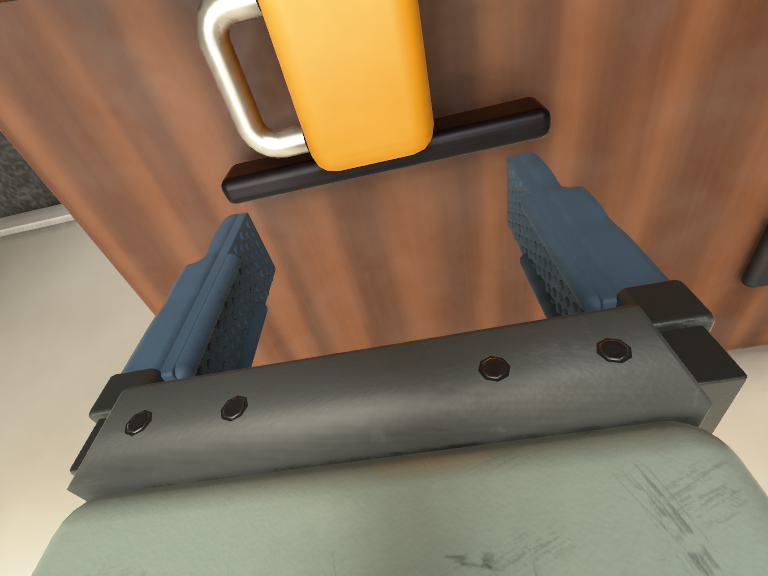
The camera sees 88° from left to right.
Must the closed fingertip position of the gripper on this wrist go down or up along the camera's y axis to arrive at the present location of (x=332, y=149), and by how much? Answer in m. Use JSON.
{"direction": "up", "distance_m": 0.027}

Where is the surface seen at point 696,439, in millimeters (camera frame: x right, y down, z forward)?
(38, 18, 47)

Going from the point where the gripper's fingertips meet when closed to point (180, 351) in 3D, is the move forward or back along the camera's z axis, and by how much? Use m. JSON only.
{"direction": "back", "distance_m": 0.055}

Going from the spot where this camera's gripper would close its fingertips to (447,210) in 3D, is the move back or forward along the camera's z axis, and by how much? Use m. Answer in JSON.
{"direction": "forward", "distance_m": 0.092}

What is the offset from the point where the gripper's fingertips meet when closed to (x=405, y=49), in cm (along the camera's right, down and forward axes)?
(0.9, -5.4, -1.8)

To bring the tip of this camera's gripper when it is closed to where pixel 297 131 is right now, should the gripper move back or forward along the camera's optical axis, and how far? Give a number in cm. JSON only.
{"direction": "forward", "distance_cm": 1.9}

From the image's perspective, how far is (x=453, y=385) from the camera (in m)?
0.06

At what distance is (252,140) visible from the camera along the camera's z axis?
17.0cm

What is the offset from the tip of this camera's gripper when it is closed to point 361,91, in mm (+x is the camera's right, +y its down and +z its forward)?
(-7, -43, -11)

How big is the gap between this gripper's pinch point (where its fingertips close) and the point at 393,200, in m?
0.09

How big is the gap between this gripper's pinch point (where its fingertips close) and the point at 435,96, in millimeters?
90

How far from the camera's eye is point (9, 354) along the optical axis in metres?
0.58

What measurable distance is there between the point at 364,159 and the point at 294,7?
0.05 meters

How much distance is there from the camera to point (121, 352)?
1.745ft

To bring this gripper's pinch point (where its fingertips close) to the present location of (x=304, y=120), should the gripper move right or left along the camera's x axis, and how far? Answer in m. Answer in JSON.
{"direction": "left", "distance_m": 0.029}

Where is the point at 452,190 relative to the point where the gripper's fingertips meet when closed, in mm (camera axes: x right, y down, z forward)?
(42, -31, 83)

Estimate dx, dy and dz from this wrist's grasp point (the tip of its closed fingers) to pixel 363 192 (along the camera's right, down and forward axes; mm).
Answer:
(-11, -30, 82)

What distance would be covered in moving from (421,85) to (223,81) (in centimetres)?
7.8

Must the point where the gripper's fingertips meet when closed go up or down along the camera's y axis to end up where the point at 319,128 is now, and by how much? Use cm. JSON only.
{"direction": "up", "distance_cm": 3.3}

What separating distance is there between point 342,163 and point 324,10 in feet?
0.17
